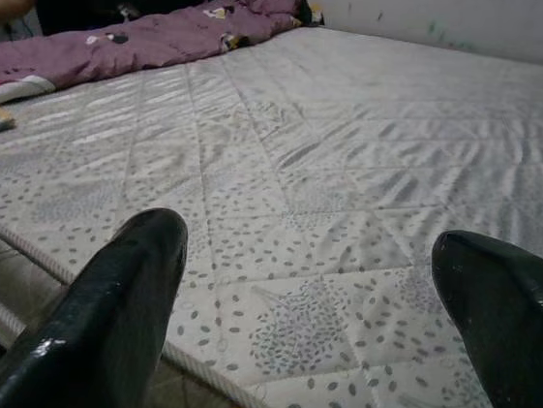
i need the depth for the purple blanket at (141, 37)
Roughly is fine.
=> 1.11 metres.
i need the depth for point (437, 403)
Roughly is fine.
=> 0.26 metres.
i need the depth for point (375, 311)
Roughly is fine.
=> 0.33 metres.
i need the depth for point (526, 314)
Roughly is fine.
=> 0.06 metres.
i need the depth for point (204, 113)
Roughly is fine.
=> 0.71 metres.
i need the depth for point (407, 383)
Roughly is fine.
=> 0.28 metres.
